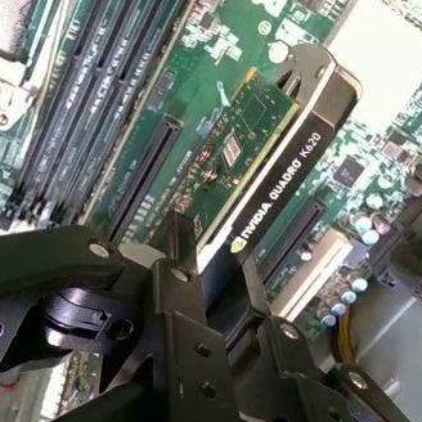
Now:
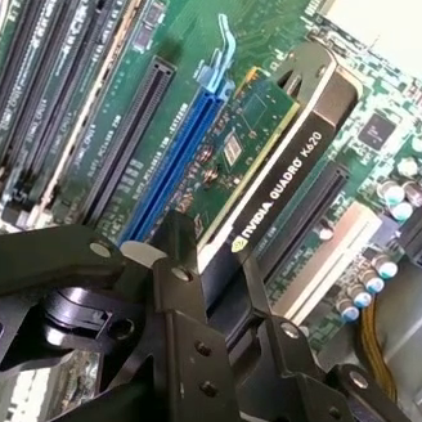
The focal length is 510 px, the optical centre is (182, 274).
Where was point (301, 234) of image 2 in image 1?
[288, 253]
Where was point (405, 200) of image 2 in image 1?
[373, 228]
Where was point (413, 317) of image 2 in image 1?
[380, 324]
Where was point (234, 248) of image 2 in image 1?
moved
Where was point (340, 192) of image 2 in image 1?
[318, 221]
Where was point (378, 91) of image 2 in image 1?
[349, 141]
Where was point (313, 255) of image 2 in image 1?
[297, 272]
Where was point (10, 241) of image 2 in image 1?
on the gripper
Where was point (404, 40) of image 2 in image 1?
[368, 102]
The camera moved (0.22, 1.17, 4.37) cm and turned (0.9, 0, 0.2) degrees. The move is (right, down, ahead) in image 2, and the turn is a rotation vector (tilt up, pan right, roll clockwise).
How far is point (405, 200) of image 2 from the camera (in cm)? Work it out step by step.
Match in image 1: (373, 228)
Lens distortion: small
With the camera's turn undone = (373, 228) rotated by (-0.9, 0, -0.2) degrees = (373, 235)
Parallax in y = 235 − 200 = 35 px
Pixels from centre = 235 − 274 = -39 px
Depth = (focal length × move down − pixels from centre × move ahead) / parallax = (510 × 1.17 − (-39) × 4.37) / 35 = (596.7 − (-170.43)) / 35 = 767.13 / 35 = 21.9 cm
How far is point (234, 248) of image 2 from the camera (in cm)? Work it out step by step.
Match in image 1: it moved, so can't triangulate
Estimated depth ≈ 14.3 cm
